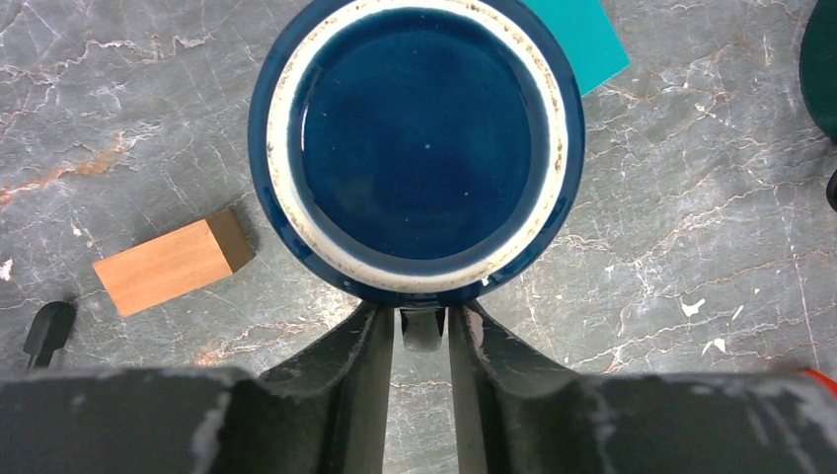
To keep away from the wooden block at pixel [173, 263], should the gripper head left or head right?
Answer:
Right.
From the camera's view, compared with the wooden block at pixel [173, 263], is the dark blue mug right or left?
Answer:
Right.
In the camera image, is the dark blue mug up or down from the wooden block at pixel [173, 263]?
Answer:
Up.
